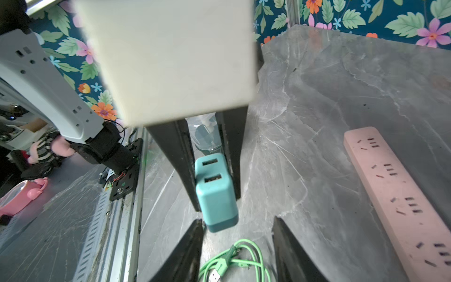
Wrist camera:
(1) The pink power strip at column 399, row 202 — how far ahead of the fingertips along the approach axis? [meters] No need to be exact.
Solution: 0.07 m
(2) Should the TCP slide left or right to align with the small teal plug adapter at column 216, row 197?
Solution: Left
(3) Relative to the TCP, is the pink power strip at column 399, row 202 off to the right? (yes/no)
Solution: Yes
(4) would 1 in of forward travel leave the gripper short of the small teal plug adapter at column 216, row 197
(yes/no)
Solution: No
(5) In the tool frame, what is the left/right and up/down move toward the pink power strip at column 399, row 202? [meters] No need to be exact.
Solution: Right 0.19 m, down 0.06 m
